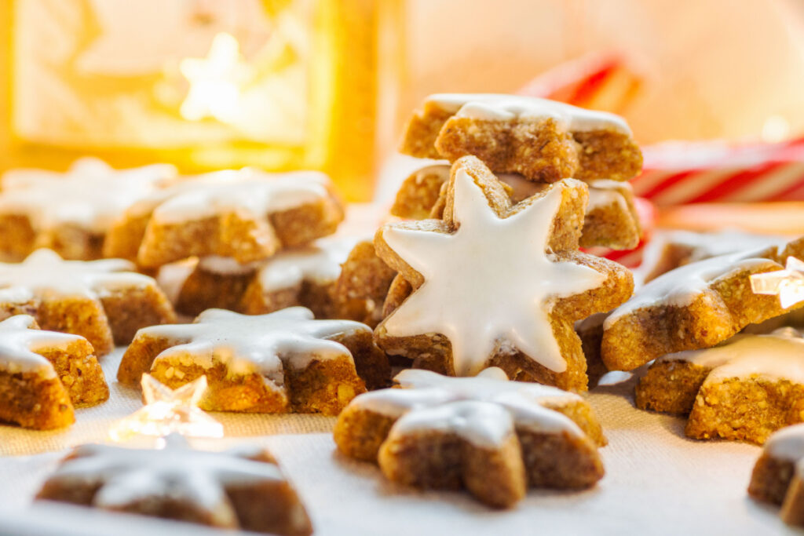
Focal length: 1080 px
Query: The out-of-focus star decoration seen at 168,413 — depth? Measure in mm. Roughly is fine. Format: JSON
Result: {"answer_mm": 215}
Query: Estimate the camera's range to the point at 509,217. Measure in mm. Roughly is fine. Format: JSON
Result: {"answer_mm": 230}
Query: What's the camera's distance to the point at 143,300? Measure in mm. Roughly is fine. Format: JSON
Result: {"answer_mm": 286}
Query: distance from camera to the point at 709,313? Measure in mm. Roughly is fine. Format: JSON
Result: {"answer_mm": 230}
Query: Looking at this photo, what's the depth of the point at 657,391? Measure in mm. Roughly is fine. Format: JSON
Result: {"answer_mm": 242}
